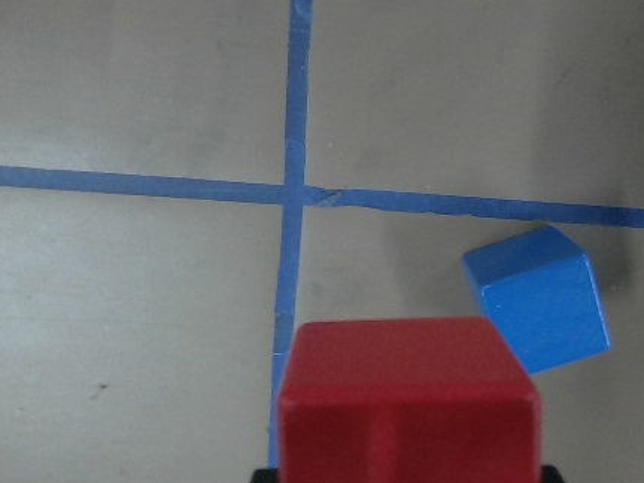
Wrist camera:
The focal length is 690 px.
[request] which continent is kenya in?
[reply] kenya is in africa.
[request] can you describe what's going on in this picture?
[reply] a red block is up close at the bottom of the view, with dark gripper tips just showing on either side of it. a blue block sits on the grey surface to the right, and blue tape lines cross on the surface behind them.
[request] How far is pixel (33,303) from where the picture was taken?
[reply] Approx. 35.8 centimetres
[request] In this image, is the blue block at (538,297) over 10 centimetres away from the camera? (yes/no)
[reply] Yes
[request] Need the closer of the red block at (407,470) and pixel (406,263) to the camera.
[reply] The red block at (407,470)
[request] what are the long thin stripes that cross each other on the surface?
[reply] strips of blue tape
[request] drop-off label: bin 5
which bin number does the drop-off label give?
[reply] the label says bin 5.
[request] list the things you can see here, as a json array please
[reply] ["red block", "blue block", "blue tape lines", "grey surface", "gripper tips"]
